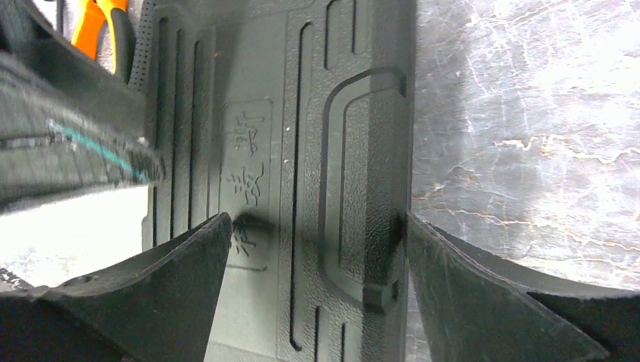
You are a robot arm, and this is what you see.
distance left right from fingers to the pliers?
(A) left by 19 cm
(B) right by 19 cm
(A)

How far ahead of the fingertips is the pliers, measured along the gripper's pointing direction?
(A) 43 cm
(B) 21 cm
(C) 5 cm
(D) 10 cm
(B)

